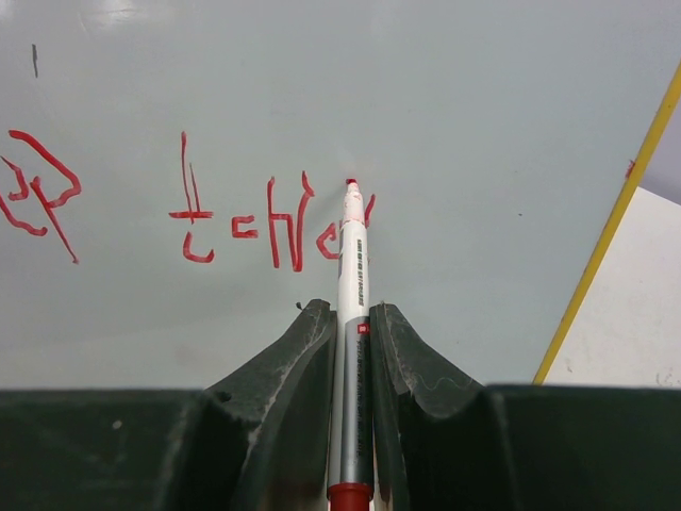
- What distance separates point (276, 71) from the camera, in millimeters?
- Roughly 172 mm.
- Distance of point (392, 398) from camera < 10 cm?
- yes
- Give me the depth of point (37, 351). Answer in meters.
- Depth: 0.242 m.
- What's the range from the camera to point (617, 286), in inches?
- Roughly 16.8 in from the viewpoint.
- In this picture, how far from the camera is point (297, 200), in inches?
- 7.9 in from the camera.
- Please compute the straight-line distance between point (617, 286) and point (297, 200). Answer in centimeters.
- The distance is about 36.7 cm.
